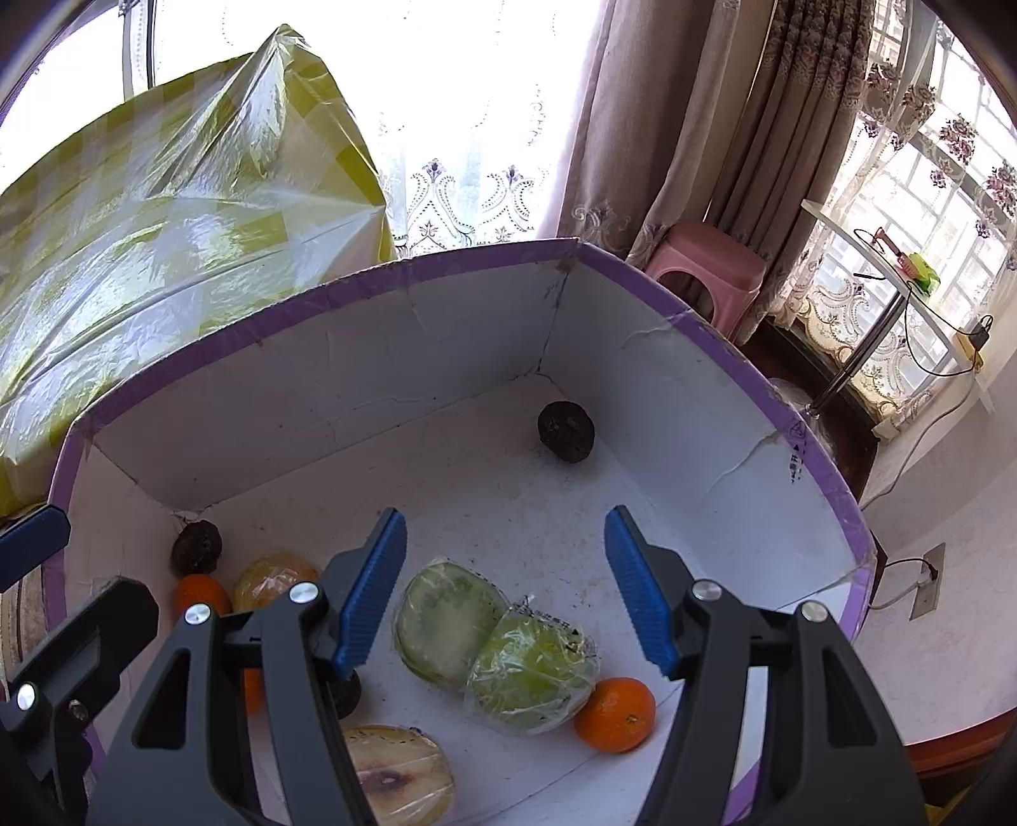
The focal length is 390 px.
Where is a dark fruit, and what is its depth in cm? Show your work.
Position in the image: (565, 431)
Edges: (544, 407), (590, 453)
Span in pixels = sqrt((590 - 544)**2 + (453 - 407)**2) = 65 px
True span ~ 4.1 cm
Depth = focal length * true span / span in pixels = 390 * 4.1 / 65 = 24.6 cm
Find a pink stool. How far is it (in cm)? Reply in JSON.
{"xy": [709, 267], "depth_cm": 80.0}
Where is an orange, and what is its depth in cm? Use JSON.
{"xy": [614, 713], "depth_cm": 13.9}
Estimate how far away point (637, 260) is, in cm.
92.5
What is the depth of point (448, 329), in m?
0.216
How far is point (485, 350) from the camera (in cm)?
24.5
